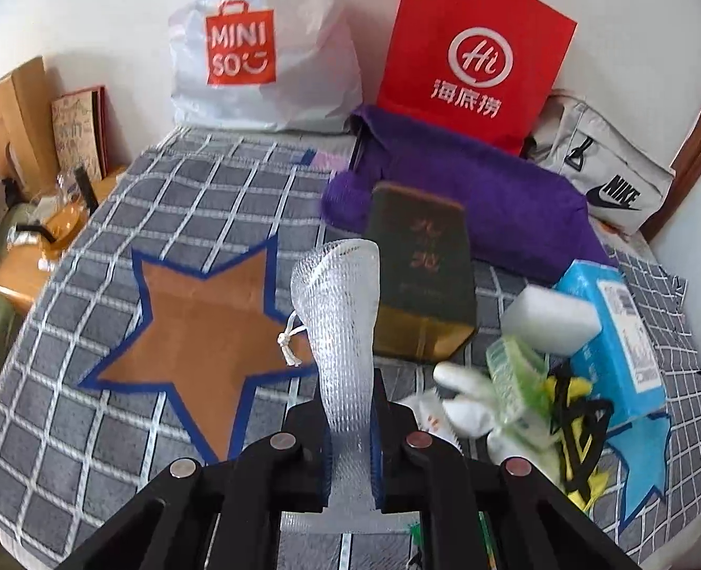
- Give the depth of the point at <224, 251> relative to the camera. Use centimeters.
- About 25.1 cm.
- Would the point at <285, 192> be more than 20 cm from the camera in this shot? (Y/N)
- Y
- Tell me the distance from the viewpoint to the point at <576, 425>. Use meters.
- 0.152 m, roughly.
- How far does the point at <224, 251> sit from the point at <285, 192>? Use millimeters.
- Close to 93 mm.
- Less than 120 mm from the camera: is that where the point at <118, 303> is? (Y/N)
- N
